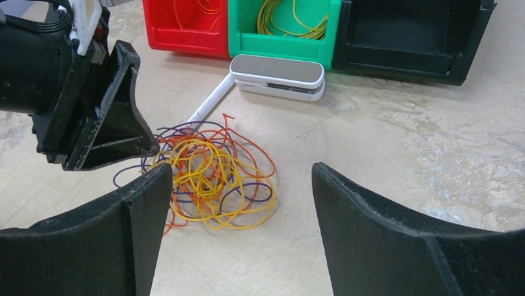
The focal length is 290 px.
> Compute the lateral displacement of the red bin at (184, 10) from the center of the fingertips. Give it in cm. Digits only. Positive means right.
-8.5
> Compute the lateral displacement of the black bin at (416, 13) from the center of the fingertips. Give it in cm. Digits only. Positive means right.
20.7
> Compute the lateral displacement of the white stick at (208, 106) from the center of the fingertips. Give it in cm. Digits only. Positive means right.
-4.2
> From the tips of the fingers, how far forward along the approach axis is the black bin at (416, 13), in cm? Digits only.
25.0
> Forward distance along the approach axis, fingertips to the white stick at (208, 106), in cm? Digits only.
16.8
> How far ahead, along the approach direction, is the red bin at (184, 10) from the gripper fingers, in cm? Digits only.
32.5
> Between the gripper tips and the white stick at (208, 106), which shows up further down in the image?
the gripper tips
